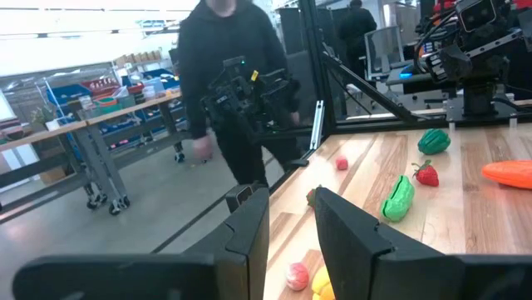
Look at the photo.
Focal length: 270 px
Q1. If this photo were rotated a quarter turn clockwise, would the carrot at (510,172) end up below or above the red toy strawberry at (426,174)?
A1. Below.

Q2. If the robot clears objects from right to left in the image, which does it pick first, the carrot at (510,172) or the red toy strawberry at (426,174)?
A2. The carrot.

